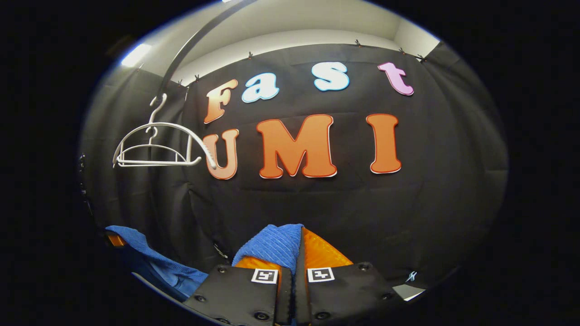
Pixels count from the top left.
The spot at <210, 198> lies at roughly 918 mm from the camera.
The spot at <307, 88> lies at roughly 693 mm from the camera.
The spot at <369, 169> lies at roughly 618 mm from the camera.
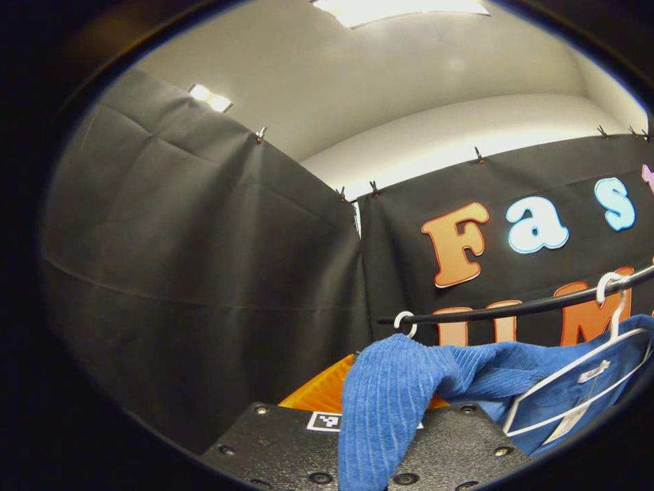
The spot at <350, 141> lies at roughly 2271 mm from the camera.
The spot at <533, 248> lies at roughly 459 mm from the camera.
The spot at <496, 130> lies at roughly 1072 mm from the camera.
